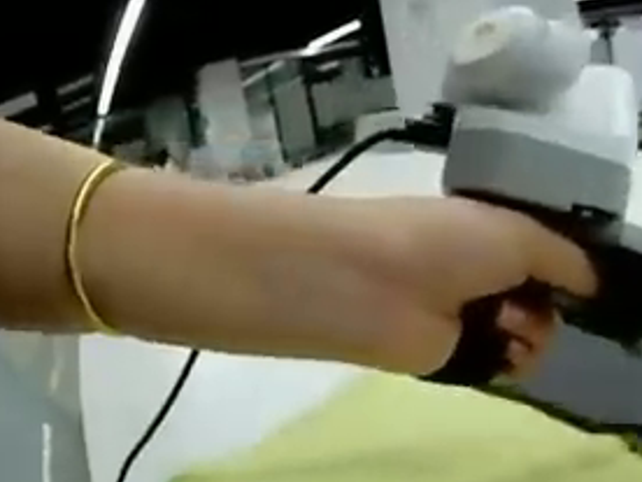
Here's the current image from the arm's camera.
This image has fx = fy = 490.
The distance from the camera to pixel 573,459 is 21.8 centimetres.
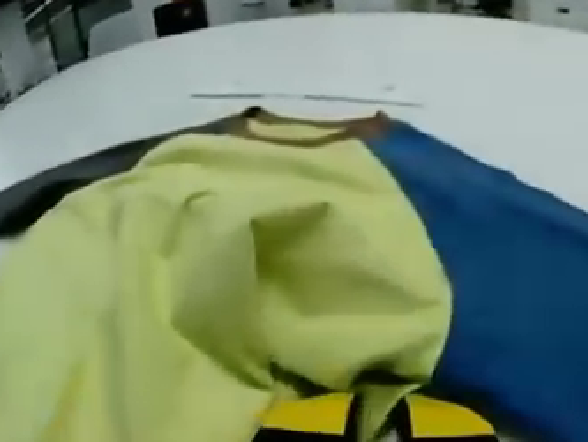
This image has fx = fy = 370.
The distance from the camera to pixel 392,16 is 71.4 centimetres.
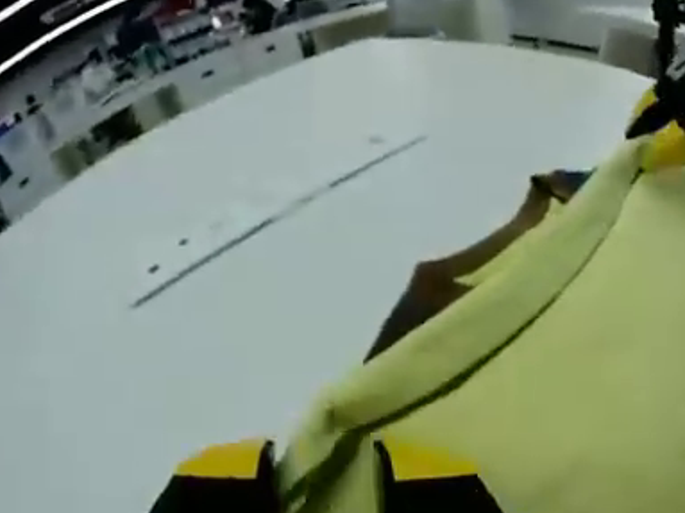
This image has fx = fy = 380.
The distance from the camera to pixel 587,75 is 41.3 centimetres.
